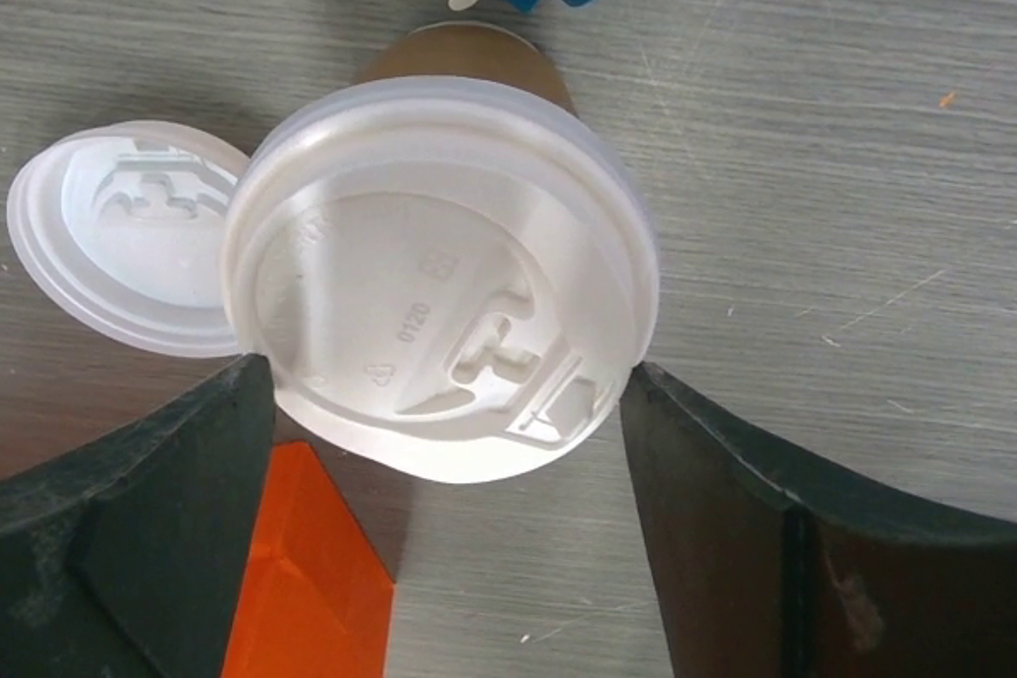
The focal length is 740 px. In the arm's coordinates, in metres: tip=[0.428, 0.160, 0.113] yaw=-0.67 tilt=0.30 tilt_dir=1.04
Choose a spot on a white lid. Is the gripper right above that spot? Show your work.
White lid: pixel (120, 195)
Going straight down, the gripper lands at: (446, 367)
Error right in the picture ≈ -0.108 m
Error up in the picture ≈ -0.008 m (as if seen from straight overhead; perspective puts the point's pixel above the landing spot)
Picture right, in the arm's axes = (cos(yaw), sin(yaw)) = (cos(-0.67), sin(-0.67)) = (0.784, -0.621)
Picture up, in the arm's axes = (-sin(yaw), cos(yaw)) = (0.621, 0.784)
Move = error right · picture right + error up · picture up = -0.108 · (0.784, -0.621) + (-0.008) · (0.621, 0.784) = (-0.090, 0.061) m
New position = tip + move = (0.428, 0.160) + (-0.090, 0.061) = (0.338, 0.221) m
Distance to move = √((-0.090)² + 0.061²) = 0.109 m
Lined up (within 0.02 m)? 0.109 ≥ 0.02, so no
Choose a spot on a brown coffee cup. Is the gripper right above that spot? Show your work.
Brown coffee cup: pixel (462, 46)
Going straight down, the gripper lands at: (446, 367)
Error right in the picture ≈ -0.001 m
Error up in the picture ≈ 0.044 m
Picture right, in the arm's axes = (cos(yaw), sin(yaw)) = (cos(-0.67), sin(-0.67)) = (0.784, -0.621)
Picture up, in the arm's axes = (-sin(yaw), cos(yaw)) = (0.621, 0.784)
Move = error right · picture right + error up · picture up = -0.001 · (0.784, -0.621) + 0.044 · (0.621, 0.784) = (0.027, 0.035) m
New position = tip + move = (0.428, 0.160) + (0.027, 0.035) = (0.455, 0.195) m
Distance to move = √(0.027² + 0.035²) = 0.044 m
Lined up (within 0.02 m)? 0.044 ≥ 0.02, so no
